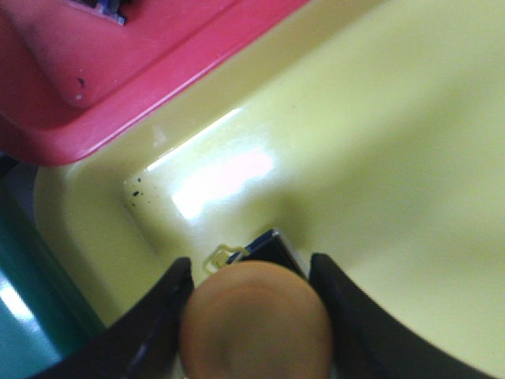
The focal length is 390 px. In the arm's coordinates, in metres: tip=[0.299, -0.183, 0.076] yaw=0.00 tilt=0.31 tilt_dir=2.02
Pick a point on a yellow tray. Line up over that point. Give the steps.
Yellow tray: at (349, 133)
Spot straight below the gripper: (259, 287)
Error right in the picture ≈ 0.032 m
Error up in the picture ≈ 0.047 m
Picture right, in the arm's axes = (cos(yaw), sin(yaw)) = (cos(0.00), sin(0.00)) = (1.000, 0.000)
Picture up, in the arm's axes = (-sin(yaw), cos(yaw)) = (0.000, 1.000)
Move = error right × picture right + error up × picture up = 0.032 × (1.000, 0.000) + 0.047 × (0.000, 1.000) = (0.032, 0.047) m
Goal = tip + move = (0.299, -0.183) + (0.032, 0.047) = (0.331, -0.136) m
Distance to move = √(0.032² + 0.047²) = 0.057 m
Lined up already (within 0.02 m)? 0.057 ≥ 0.02, so no
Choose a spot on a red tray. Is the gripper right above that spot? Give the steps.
Red tray: at (81, 75)
Spot straight below the gripper: (259, 287)
Error right in the picture ≈ -0.087 m
Error up in the picture ≈ 0.077 m
Picture right, in the arm's axes = (cos(yaw), sin(yaw)) = (cos(0.00), sin(0.00)) = (1.000, 0.000)
Picture up, in the arm's axes = (-sin(yaw), cos(yaw)) = (0.000, 1.000)
Move = error right × picture right + error up × picture up = -0.087 × (1.000, 0.000) + 0.077 × (0.000, 1.000) = (-0.087, 0.077) m
Goal = tip + move = (0.299, -0.183) + (-0.087, 0.077) = (0.212, -0.106) m
Distance to move = √((-0.087)² + 0.077²) = 0.116 m
Lined up (within 0.02 m)? 0.116 ≥ 0.02, so no
